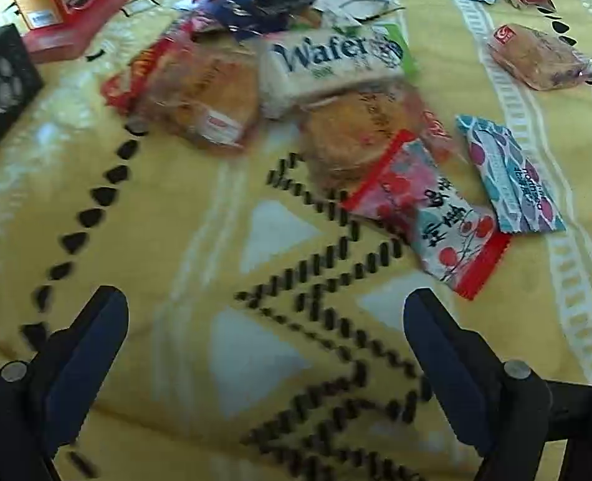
the surface at column 30, row 75 or the surface at column 431, row 338 in front: the surface at column 431, row 338
depth reading for the surface at column 63, row 415: 0.064 m
farther from lens, the surface at column 460, row 271 or the surface at column 427, row 50: the surface at column 427, row 50
distance from camera to the surface at column 458, row 196: 0.149 m
